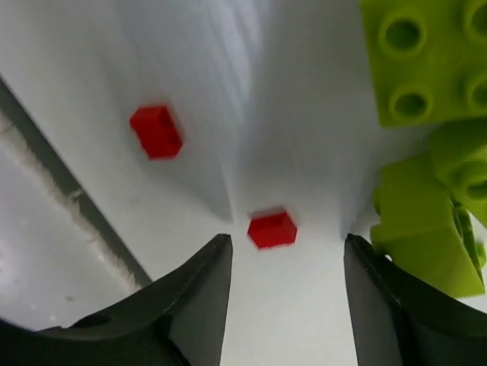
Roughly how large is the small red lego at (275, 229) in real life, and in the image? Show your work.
Actual size ≈ 1.8 cm
Edge pixels: (249, 234), (295, 226)
Apparent size = √((295 - 249)² + (234 - 226)²) = 47 px
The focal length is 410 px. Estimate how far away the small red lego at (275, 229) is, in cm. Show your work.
Distance from the camera = focal length · actual size / apparent size = 410 · 1.8 / 47 = 15.7 cm
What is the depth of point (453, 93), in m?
0.09
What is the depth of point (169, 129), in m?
0.13
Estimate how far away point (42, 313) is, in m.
0.23
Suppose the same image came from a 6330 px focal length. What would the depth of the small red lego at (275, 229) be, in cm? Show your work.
Distance from the camera = focal length · actual size / apparent size = 6330 · 1.8 / 47 = 242.4 cm
